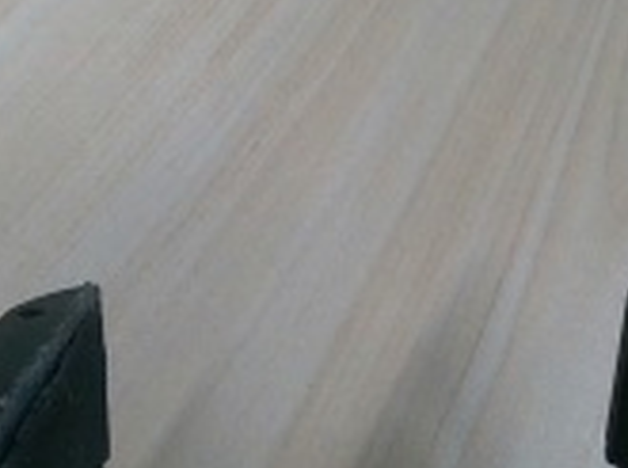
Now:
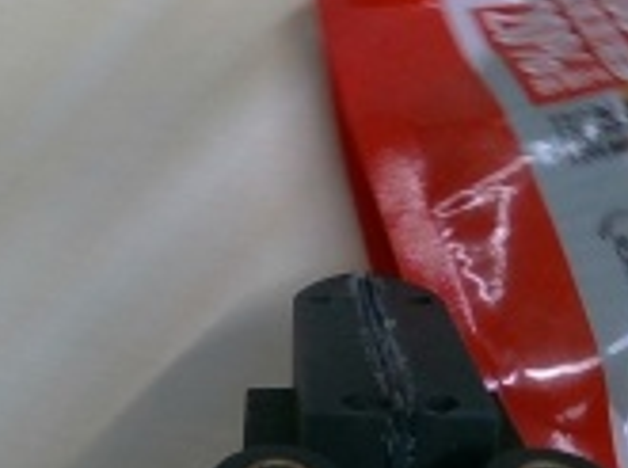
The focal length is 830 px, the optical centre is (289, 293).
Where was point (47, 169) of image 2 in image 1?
out of view
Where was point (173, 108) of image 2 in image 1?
out of view
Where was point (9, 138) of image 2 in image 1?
out of view
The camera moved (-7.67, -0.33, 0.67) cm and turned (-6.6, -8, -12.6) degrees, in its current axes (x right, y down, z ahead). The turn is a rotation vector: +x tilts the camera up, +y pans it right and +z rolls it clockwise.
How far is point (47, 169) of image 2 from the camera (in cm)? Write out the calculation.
Same point in image 1: out of view, so can't triangulate
Depth by eye: about 12.0 cm
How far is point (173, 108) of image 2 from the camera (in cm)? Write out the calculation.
Same point in image 1: out of view, so can't triangulate
Depth by eye: about 12.5 cm
